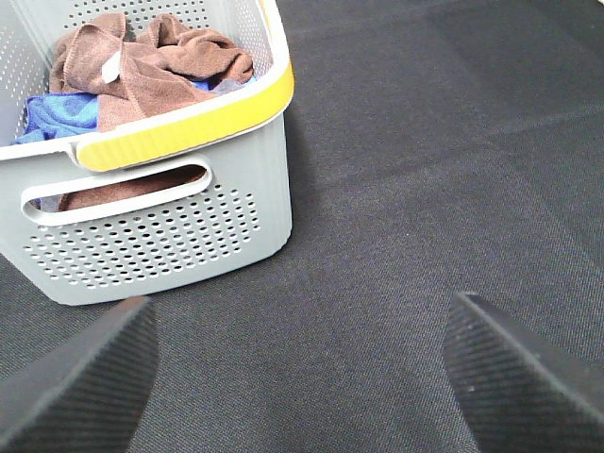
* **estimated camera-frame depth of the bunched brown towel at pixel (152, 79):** 42.6 centimeters
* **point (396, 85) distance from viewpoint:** 59.8 centimeters
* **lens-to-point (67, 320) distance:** 40.8 centimeters
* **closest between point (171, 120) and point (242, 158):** point (171, 120)
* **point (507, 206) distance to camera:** 45.6 centimeters
